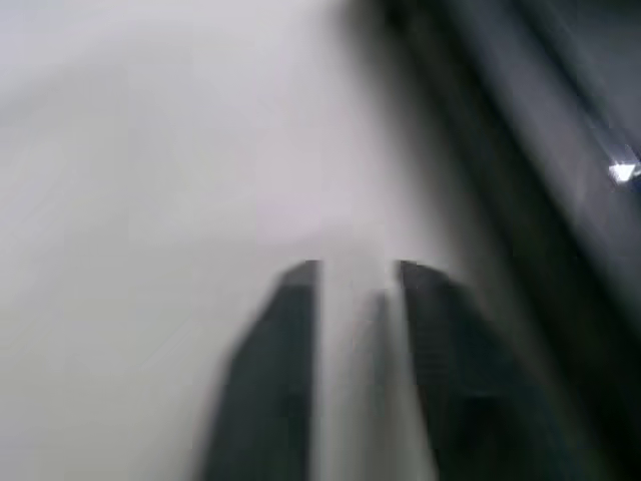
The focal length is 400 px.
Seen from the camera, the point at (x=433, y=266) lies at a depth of 106 mm.
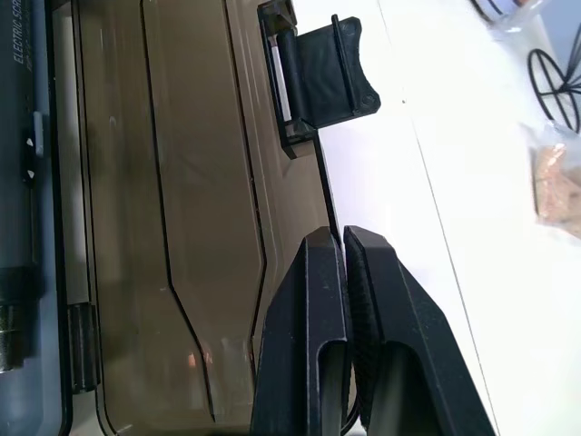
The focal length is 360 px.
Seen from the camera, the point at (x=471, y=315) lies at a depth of 262 mm.
